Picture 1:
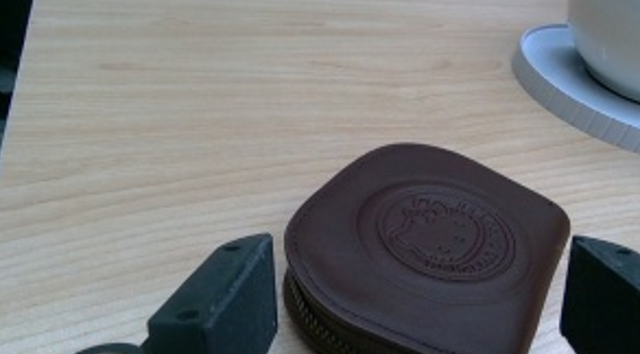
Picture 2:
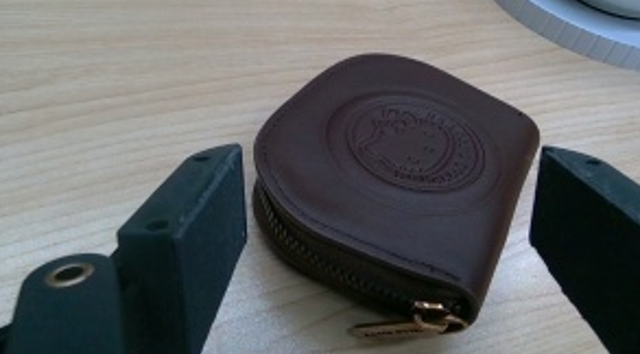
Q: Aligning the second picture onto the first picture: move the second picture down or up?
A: down
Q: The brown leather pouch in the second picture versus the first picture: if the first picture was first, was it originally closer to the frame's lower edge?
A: yes
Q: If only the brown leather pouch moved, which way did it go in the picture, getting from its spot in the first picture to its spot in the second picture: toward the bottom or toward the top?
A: toward the top
